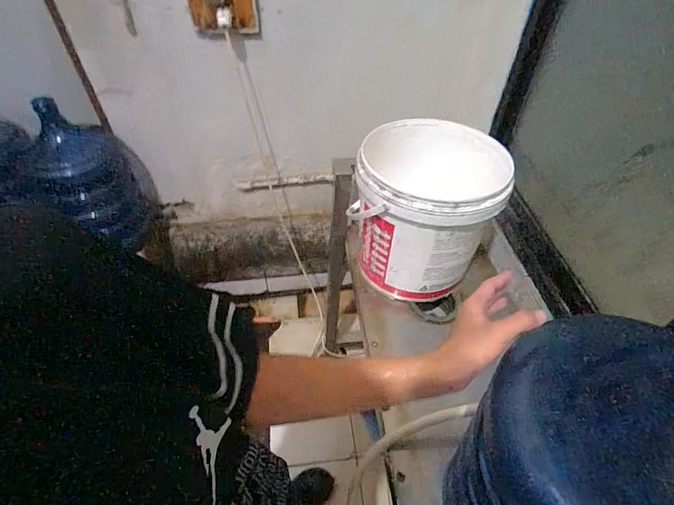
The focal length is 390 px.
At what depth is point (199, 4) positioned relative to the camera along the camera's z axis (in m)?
1.017

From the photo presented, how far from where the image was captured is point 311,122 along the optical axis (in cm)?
135.2

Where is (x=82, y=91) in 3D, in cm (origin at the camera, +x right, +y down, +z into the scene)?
(-77.0, -48.6, 116.4)

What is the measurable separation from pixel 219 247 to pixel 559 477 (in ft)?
4.670

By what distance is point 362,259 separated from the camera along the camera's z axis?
927mm

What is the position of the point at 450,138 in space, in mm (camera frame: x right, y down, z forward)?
(274, -275, 930)

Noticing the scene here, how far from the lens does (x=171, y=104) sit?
4.155ft

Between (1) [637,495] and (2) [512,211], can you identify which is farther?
(2) [512,211]

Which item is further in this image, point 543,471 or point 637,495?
point 543,471

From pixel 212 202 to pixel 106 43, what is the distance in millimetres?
584

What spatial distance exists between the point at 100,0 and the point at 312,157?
74.2 centimetres

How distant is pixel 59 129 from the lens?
1.095 m

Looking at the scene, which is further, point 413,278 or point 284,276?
point 284,276

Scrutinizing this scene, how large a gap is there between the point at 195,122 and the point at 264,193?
343 mm

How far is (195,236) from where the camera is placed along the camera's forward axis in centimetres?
156.9

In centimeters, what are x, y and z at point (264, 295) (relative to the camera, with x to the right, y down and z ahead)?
(-35.0, 20.5, 185.8)

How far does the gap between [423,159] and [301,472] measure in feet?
3.624

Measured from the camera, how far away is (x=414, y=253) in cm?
81.0

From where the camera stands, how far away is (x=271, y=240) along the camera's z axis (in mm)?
1634

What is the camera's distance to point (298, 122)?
134.4cm

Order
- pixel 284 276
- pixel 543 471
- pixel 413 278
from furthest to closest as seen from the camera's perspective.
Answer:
pixel 284 276 > pixel 413 278 > pixel 543 471

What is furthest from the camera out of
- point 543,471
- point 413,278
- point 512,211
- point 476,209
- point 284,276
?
point 284,276

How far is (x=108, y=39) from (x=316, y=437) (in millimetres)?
1441
